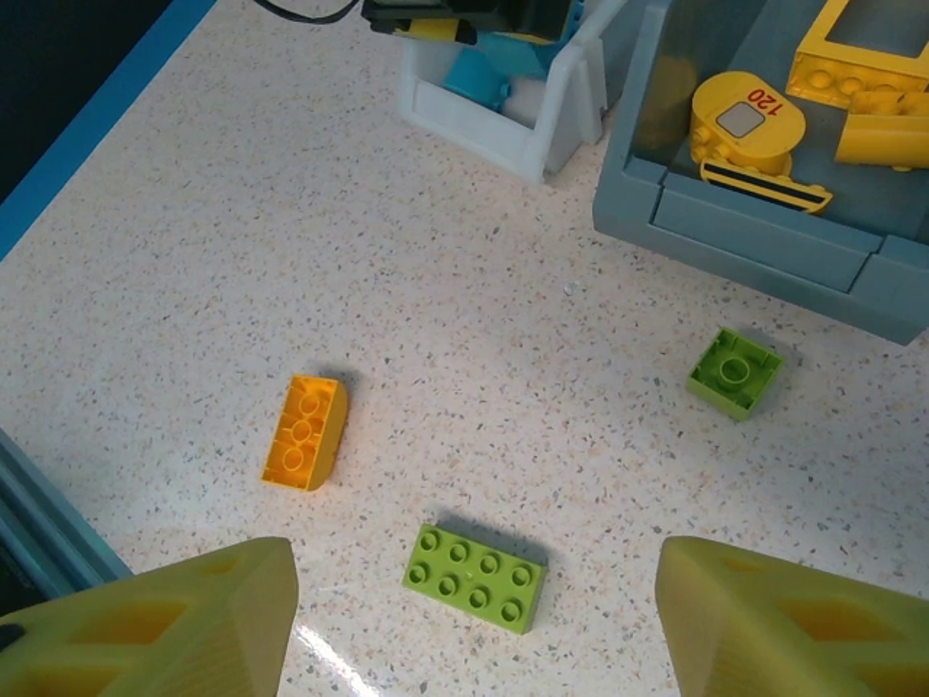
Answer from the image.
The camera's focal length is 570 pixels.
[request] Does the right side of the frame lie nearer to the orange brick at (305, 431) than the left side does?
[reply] No
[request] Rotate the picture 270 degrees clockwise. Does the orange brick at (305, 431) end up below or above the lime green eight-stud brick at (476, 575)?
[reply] Below
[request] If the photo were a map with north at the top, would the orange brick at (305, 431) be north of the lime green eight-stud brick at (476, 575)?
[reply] Yes
